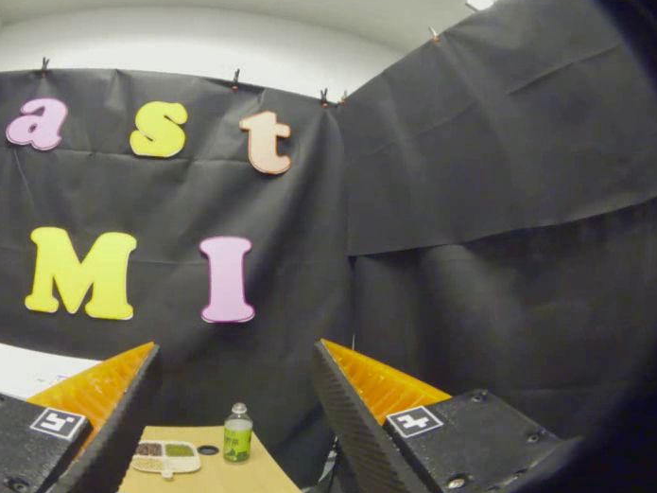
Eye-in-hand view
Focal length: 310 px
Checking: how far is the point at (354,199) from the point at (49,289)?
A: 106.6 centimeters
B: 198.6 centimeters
A
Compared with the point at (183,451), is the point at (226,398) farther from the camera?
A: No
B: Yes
B
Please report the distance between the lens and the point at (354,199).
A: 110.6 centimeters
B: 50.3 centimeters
A
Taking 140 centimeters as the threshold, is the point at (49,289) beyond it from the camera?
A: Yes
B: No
B
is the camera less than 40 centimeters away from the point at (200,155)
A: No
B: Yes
A
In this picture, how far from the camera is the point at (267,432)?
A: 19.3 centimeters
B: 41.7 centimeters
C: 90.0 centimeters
C
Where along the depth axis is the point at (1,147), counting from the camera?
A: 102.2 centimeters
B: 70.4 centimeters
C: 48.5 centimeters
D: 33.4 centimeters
C
